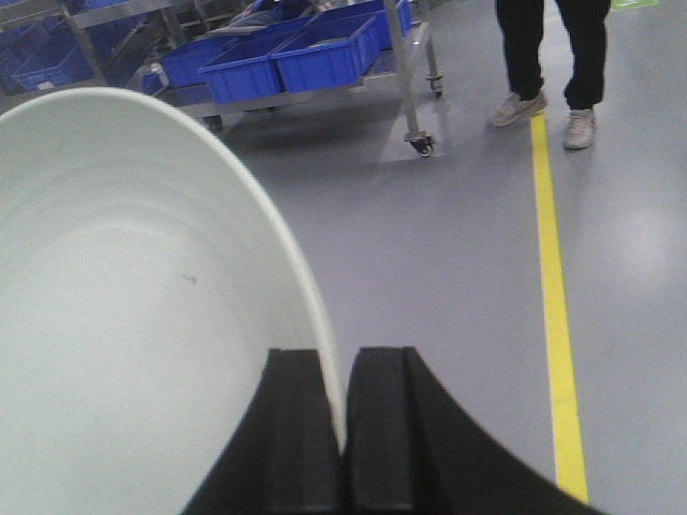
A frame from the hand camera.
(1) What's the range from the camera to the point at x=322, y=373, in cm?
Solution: around 9.9 centimetres
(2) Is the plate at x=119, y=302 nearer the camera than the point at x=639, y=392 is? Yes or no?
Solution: yes
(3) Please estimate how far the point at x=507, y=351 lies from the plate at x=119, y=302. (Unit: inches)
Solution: around 51.4 inches
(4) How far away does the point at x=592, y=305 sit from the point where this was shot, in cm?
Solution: around 139.5 centimetres
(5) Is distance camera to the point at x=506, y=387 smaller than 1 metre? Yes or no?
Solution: no
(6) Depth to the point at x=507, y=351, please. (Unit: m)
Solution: around 1.343 metres
